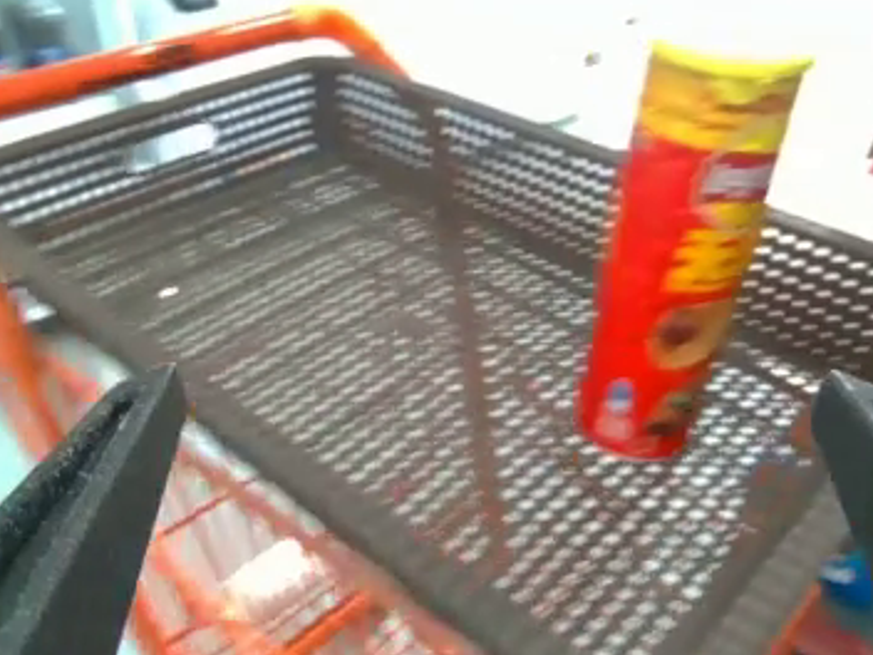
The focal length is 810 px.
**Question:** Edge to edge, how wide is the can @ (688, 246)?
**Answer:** 6.0 centimetres

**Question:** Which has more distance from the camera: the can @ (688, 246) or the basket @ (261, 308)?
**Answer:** The basket

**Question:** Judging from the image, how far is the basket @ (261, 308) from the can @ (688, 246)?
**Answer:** 28.6 centimetres

